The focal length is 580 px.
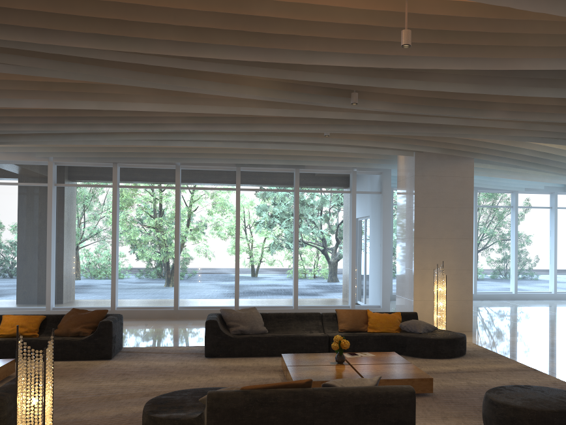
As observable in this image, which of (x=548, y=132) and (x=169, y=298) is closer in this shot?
(x=548, y=132)

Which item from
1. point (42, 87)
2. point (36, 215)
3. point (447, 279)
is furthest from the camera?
point (36, 215)

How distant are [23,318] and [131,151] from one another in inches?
191

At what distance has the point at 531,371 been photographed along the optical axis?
767cm

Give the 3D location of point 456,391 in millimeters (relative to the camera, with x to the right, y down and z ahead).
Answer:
(2047, 2114, 6644)

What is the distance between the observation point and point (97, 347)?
8499 mm

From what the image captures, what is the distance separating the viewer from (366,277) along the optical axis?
14.0 meters

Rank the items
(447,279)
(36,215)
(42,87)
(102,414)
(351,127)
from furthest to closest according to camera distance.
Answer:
(36,215) → (447,279) → (351,127) → (42,87) → (102,414)

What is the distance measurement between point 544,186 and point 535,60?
13.9 meters

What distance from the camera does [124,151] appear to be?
41.9 ft

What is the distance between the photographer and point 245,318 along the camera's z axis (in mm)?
9203

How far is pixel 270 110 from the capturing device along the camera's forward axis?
8071mm

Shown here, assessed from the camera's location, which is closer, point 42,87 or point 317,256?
point 42,87

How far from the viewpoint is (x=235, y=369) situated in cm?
790

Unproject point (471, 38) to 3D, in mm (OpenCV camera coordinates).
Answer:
(1801, -1660, 5507)

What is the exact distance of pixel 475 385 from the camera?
692cm

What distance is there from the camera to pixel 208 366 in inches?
318

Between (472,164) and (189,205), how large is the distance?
643cm

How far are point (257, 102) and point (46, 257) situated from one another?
7.53 metres

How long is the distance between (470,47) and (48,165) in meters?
10.4

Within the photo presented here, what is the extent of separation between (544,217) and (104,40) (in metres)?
16.6

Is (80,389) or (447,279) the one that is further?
(447,279)

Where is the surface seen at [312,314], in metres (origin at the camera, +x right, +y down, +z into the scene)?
(0.49, 1.70, 9.54)
